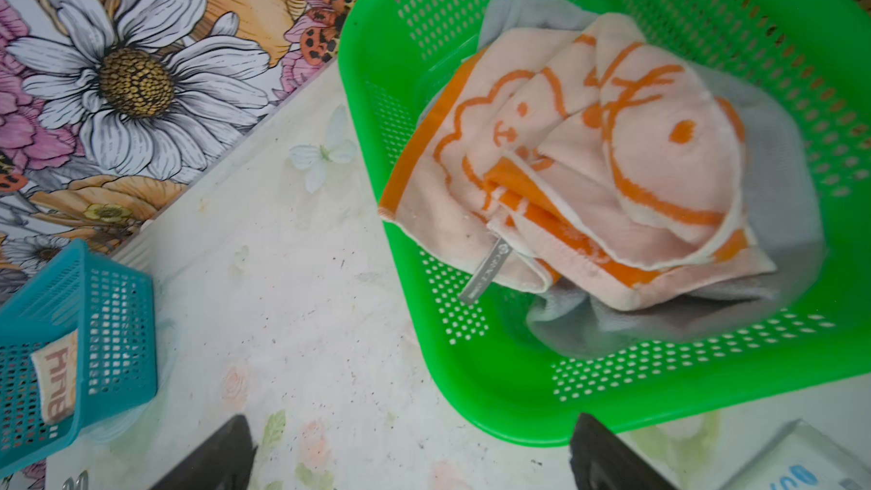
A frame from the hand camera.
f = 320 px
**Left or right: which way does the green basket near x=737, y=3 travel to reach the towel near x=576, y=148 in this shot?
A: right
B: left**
B: left

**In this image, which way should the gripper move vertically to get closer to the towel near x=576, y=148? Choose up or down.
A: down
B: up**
B: up

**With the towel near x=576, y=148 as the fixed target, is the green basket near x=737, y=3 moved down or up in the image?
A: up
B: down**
B: down

